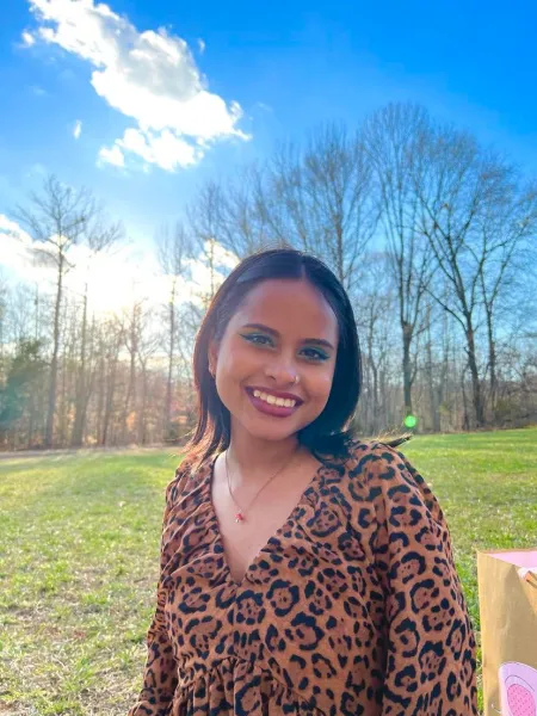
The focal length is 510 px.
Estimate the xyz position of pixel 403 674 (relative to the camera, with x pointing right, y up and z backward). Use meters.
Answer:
(0.26, -0.60, -0.96)

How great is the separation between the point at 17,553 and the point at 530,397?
23.3 meters

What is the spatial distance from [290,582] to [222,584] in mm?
173

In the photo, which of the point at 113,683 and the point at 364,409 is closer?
the point at 113,683

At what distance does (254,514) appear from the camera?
1.25 meters

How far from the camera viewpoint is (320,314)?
1256 millimetres

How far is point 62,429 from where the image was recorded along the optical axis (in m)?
25.9

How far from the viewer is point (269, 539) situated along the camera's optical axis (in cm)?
114

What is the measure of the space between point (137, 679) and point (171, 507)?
2.14 meters

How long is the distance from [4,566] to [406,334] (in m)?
21.4

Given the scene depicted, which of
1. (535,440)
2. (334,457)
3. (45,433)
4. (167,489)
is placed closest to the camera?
(334,457)

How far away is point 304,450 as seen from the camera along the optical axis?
133 cm

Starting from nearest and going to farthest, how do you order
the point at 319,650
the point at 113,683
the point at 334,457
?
the point at 319,650, the point at 334,457, the point at 113,683

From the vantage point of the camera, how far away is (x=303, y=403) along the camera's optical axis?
1236 mm

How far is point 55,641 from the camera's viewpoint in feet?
11.5

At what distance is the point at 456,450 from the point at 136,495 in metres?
7.62

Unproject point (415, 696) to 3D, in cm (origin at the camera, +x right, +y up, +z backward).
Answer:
(28, -64, -95)

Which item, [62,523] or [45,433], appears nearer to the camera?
[62,523]

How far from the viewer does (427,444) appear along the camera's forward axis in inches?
579

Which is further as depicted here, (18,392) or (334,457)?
(18,392)

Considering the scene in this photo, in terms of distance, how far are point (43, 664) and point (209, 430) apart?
256 centimetres

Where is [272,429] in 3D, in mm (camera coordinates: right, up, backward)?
(10, -174, -1242)

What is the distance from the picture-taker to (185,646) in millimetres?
1158
